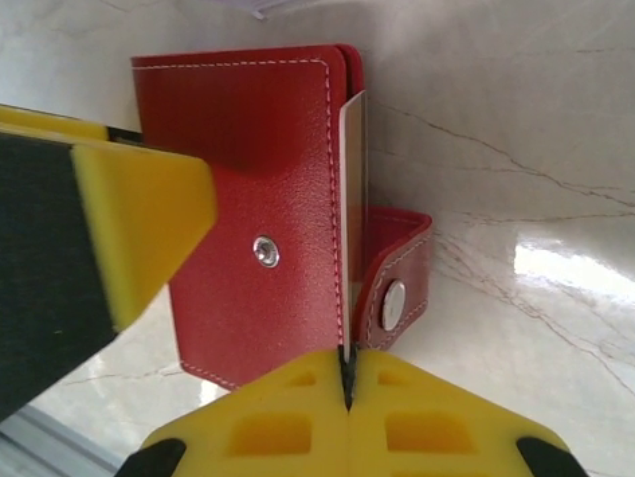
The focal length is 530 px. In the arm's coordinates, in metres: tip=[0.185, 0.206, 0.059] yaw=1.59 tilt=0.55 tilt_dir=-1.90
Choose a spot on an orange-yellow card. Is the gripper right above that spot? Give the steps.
Orange-yellow card: pixel (353, 174)
Where the gripper would land: (433, 285)
Offset right in the image ≈ -0.014 m
Offset up in the image ≈ 0.029 m
Image right, in the arm's axes = (cos(yaw), sin(yaw)) = (cos(1.59), sin(1.59)) = (-0.019, 1.000)
Image up, in the arm's axes = (-sin(yaw), cos(yaw)) = (-1.000, -0.019)
Move = offset right * image right + offset up * image up = -0.014 * (-0.019, 1.000) + 0.029 * (-1.000, -0.019) = (-0.029, -0.015) m
Goal = tip + move = (0.185, 0.206) + (-0.029, -0.015) = (0.156, 0.191) m
Distance to move = sqrt((-0.029)^2 + (-0.015)^2) = 0.033 m
Lined up (within 0.02 m)? 0.033 >= 0.02, so no
